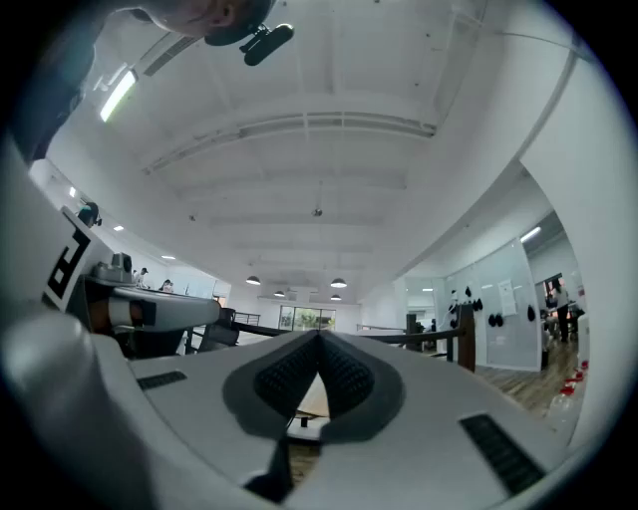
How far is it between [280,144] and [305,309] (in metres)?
6.393

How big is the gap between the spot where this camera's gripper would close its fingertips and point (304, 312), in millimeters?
7169

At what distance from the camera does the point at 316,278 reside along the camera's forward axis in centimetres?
750.3

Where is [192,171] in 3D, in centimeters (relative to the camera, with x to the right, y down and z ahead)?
(-292.9, -191.7, 250.0)

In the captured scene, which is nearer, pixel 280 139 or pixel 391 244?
pixel 280 139

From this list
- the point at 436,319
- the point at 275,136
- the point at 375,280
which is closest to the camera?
the point at 275,136

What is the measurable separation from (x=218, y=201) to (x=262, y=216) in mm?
1308

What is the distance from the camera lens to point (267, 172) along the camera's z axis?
9.064 feet

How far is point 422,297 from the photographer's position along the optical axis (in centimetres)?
406.5

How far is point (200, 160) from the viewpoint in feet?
7.529

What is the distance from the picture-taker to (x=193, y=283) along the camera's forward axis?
5474mm

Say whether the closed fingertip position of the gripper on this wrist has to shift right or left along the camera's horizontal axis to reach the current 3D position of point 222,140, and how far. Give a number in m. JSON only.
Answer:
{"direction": "left", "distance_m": 1.594}

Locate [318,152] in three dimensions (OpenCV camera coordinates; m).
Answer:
(-0.059, -1.827, 2.338)

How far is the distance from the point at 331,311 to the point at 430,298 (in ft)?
13.665

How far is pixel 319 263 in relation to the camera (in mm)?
6311

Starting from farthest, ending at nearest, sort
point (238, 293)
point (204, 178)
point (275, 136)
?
point (238, 293), point (204, 178), point (275, 136)

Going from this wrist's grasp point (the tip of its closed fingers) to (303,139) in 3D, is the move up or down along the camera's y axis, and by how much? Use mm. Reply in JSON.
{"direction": "up", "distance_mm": 1986}

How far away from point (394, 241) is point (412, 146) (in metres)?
2.037

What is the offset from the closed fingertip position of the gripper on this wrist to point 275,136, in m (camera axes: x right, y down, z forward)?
(-0.763, -2.043, 1.942)

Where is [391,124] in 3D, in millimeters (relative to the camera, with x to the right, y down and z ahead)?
(949, -1808, 1537)

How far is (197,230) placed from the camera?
4576 millimetres

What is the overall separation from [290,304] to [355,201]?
539.7 centimetres

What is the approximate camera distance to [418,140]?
184.1 cm

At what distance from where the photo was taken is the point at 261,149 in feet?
7.443

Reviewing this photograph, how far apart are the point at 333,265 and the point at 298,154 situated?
185.78 inches

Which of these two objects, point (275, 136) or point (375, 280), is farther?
point (375, 280)

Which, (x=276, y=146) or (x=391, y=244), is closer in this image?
(x=276, y=146)
